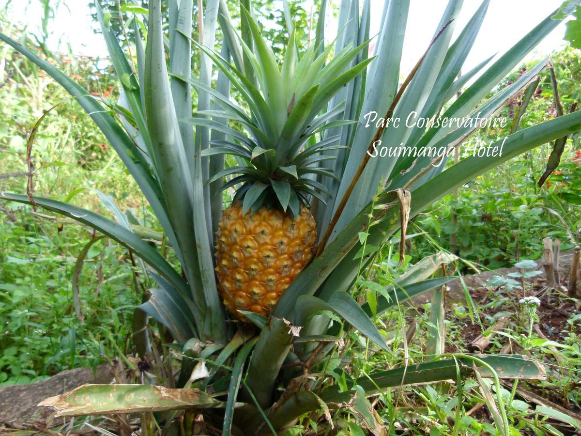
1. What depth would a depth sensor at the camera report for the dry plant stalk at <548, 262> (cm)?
101.5
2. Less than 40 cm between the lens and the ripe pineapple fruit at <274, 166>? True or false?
False
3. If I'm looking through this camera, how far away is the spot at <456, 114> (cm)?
63.1
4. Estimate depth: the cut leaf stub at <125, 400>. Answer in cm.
51.7
